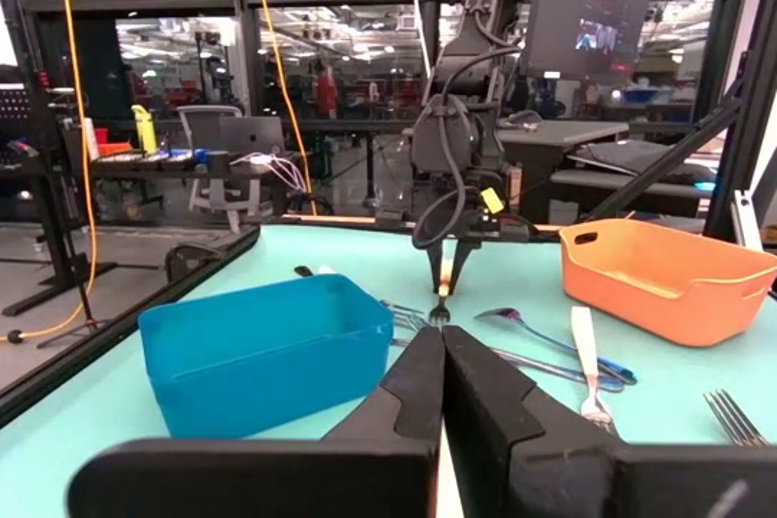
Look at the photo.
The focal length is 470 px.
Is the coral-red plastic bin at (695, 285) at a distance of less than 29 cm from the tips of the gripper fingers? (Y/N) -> N.
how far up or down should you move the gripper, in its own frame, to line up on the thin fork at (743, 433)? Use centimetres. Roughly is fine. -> Down: 18 cm.
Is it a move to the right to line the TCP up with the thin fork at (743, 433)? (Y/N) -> Y.
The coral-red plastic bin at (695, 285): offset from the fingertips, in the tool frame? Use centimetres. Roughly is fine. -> Right: 27 cm / down: 11 cm / forward: 31 cm.
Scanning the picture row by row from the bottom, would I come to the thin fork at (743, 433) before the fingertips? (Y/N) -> Y.
